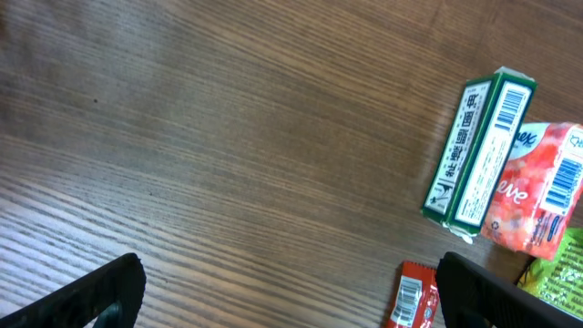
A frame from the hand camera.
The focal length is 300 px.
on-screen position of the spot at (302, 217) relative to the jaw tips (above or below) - Above
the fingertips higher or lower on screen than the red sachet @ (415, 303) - Higher
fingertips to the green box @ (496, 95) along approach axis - 0.097 meters
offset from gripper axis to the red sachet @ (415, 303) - Right 0.087 meters / down 0.104 meters
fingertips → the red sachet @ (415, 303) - 0.152 meters
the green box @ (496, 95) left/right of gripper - Right
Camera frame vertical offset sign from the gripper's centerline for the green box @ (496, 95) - Up
